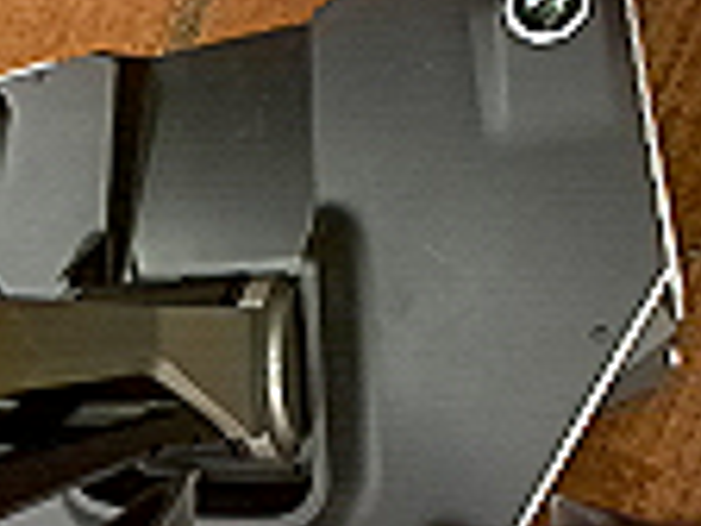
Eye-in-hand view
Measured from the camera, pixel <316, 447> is 376 millimeters away.
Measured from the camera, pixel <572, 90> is 408 millimeters away.
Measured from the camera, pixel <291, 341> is 367 millimeters away.
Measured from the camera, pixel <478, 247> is 402 millimeters away.
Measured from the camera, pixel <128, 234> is 497 millimeters away.
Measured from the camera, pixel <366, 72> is 438 millimeters away.
